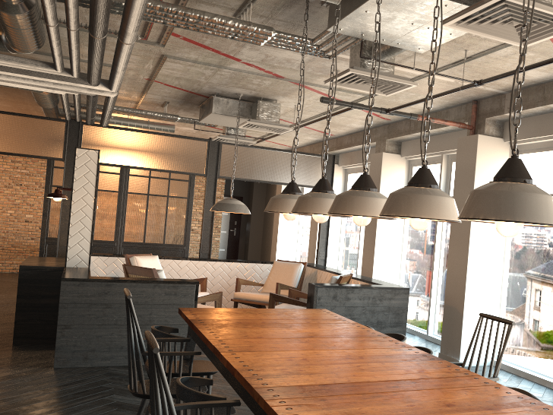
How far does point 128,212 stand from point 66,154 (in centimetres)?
161

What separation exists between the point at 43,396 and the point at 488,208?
15.0ft

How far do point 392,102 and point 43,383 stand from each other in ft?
15.6

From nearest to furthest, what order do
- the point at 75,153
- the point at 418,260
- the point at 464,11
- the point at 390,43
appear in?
the point at 464,11 < the point at 390,43 < the point at 75,153 < the point at 418,260

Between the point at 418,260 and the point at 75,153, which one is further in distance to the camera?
the point at 418,260

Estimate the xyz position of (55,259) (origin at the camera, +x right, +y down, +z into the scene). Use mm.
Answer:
(-2514, 636, 8545)

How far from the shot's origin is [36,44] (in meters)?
6.00

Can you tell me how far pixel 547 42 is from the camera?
4.74 meters

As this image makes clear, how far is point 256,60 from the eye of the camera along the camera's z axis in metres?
6.77

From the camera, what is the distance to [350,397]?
2.63 metres

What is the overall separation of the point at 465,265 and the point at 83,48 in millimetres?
4613

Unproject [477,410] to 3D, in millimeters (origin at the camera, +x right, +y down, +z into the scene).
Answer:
(800, 830, 2440)

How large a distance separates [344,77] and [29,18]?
2.29 meters

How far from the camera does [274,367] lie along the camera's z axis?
317cm

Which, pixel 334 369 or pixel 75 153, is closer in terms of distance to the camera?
pixel 334 369

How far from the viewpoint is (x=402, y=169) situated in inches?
383

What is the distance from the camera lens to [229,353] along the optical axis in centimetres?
347

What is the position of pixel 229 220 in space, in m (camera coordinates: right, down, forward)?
(-1.18, 0.36, 18.54)

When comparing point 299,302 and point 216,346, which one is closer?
point 216,346

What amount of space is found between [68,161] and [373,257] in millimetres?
4684

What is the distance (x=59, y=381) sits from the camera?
6017 mm

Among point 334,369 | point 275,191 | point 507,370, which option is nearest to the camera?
point 334,369

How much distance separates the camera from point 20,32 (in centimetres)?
549
